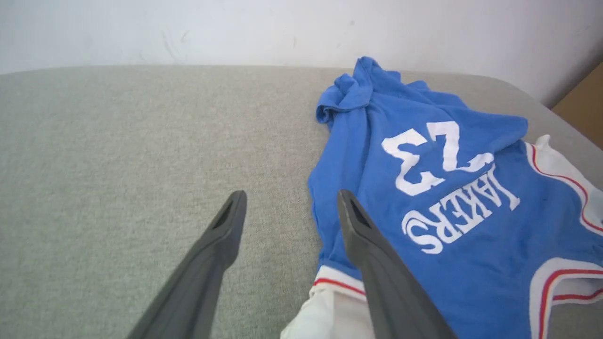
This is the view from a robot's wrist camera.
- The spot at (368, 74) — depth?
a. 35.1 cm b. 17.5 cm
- a.
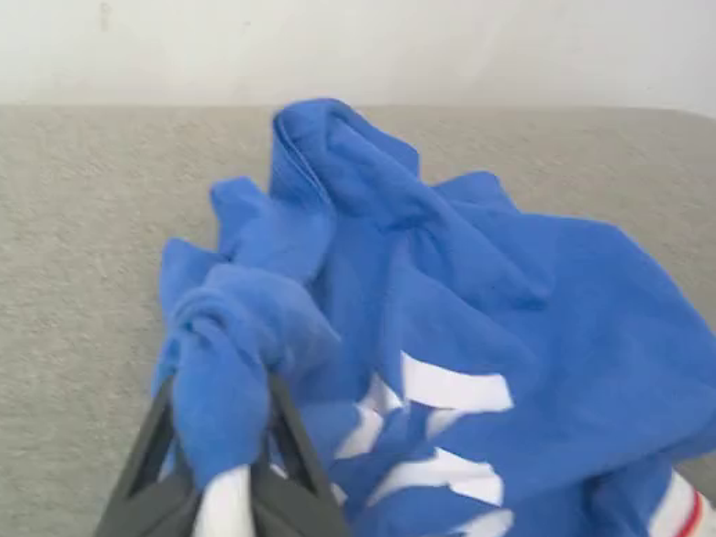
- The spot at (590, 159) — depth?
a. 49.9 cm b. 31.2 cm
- a.
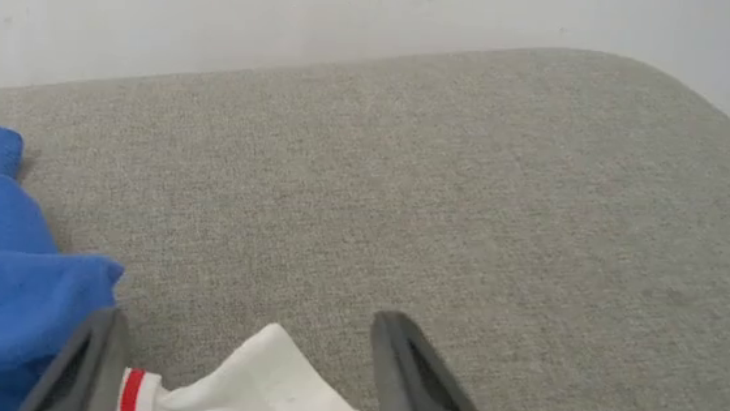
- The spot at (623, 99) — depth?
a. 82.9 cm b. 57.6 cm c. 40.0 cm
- c.
